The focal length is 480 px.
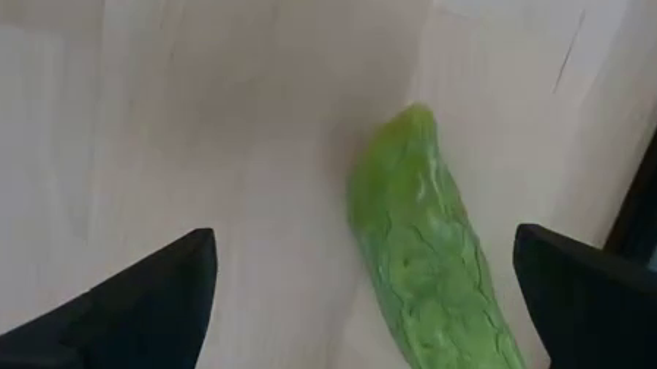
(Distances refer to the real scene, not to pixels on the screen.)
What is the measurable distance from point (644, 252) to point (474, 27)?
0.113 meters

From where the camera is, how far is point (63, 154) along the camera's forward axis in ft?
0.459

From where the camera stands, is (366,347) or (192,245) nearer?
(192,245)

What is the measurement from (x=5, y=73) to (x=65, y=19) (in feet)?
0.076

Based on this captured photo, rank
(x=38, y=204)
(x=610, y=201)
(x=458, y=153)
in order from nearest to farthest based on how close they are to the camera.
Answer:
(x=38, y=204), (x=458, y=153), (x=610, y=201)

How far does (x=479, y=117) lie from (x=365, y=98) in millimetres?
42

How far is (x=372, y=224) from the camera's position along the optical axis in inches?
5.52

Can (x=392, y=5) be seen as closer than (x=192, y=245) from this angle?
No

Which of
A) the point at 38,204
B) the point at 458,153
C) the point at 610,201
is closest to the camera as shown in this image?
the point at 38,204

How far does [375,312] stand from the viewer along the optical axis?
0.185 m

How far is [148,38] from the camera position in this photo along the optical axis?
5.24 inches

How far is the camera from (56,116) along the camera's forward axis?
135 millimetres

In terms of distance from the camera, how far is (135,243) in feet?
0.507

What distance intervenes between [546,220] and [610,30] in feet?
0.234

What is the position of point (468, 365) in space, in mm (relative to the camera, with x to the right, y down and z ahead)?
(46, 59, 158)

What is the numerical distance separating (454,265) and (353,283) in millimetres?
46

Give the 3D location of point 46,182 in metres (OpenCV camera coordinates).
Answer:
(-0.086, -0.001, 0.142)

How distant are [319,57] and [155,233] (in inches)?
3.07

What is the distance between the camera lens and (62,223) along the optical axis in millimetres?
147

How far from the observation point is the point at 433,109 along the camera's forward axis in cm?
15.9

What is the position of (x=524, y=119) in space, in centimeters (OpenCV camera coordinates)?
(6.9, -2.3, 16.8)

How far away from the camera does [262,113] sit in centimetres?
14.8

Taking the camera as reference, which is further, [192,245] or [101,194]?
[101,194]
